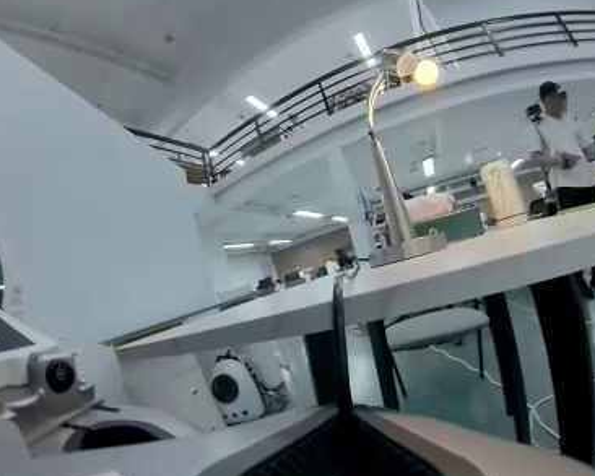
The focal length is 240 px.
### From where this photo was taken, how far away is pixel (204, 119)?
Somewhere near 623.7 centimetres.

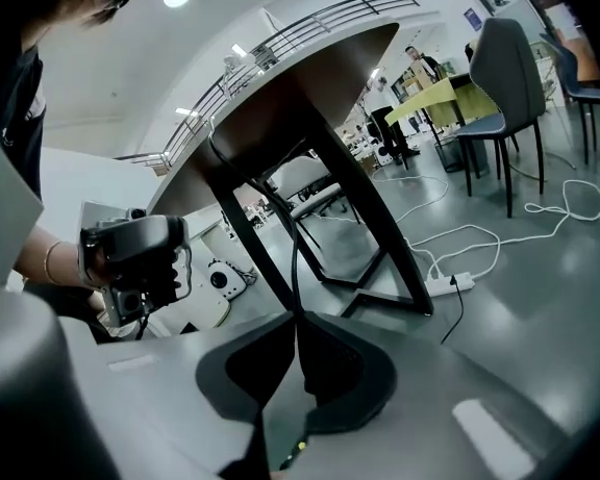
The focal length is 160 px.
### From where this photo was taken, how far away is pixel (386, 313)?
Somewhere near 55.7 centimetres.

